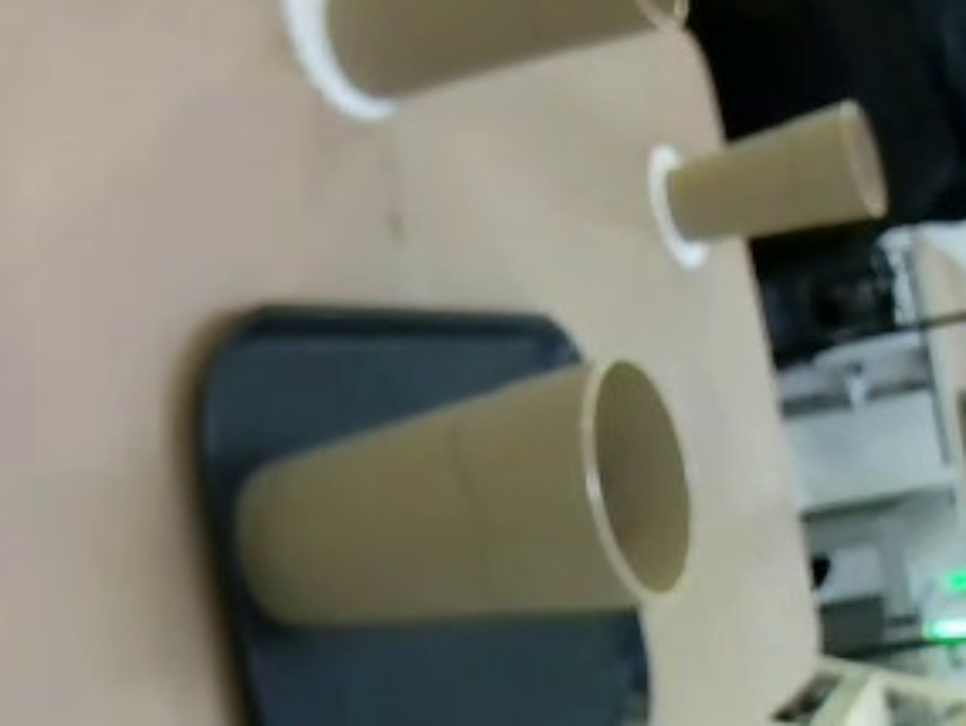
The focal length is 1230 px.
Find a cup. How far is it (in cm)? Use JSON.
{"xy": [530, 500], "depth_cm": 38.9}
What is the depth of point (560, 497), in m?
0.385
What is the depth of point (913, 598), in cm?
250.0
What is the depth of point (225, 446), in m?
0.458
